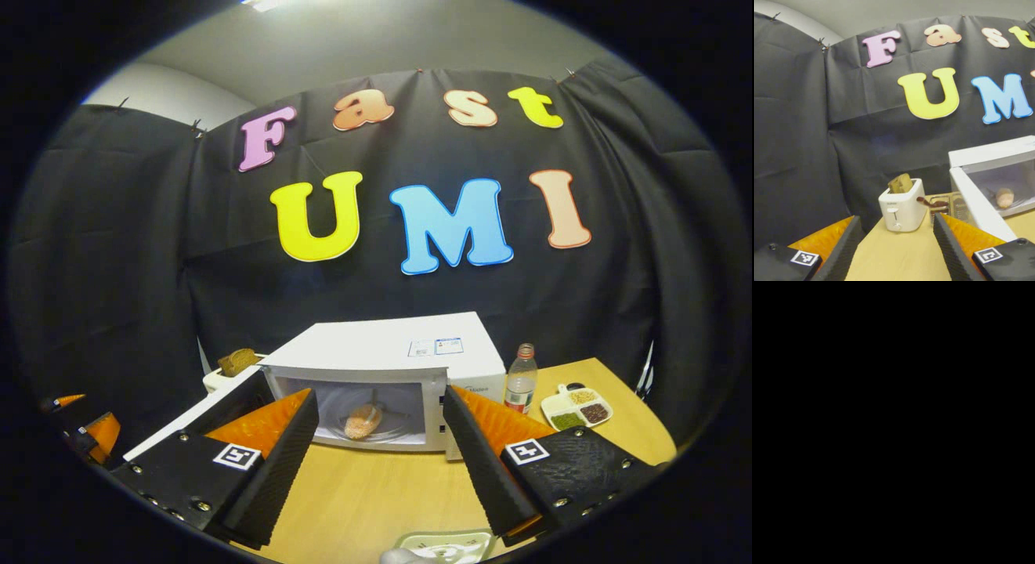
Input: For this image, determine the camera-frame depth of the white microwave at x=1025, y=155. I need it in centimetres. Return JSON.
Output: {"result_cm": 35.9}
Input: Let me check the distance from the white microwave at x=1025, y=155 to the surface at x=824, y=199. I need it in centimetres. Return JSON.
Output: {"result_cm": 92.4}
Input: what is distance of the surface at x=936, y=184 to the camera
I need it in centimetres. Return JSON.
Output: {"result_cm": 82.4}
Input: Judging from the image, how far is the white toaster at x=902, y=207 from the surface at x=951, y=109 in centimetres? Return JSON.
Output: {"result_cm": 62.9}
